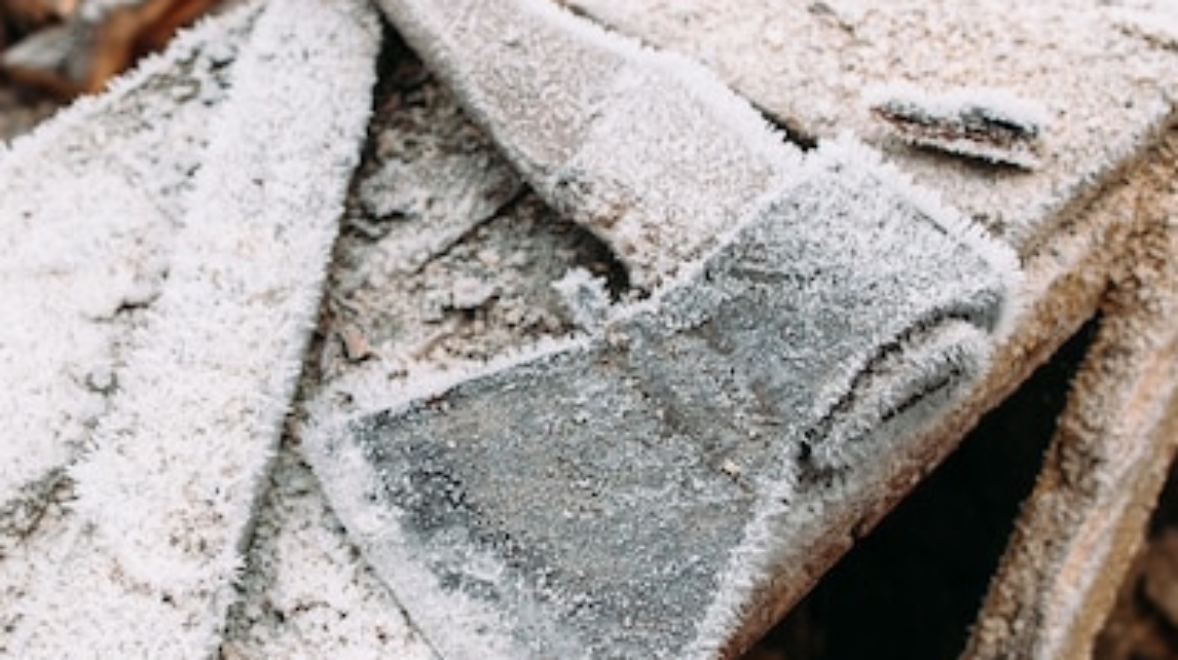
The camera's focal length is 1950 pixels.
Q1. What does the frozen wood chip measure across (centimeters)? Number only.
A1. 2.0

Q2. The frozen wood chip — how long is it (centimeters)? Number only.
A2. 5.2

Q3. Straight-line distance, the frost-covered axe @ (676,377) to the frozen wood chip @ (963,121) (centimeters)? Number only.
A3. 12.2

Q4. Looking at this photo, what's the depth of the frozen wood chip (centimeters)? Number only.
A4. 57.2

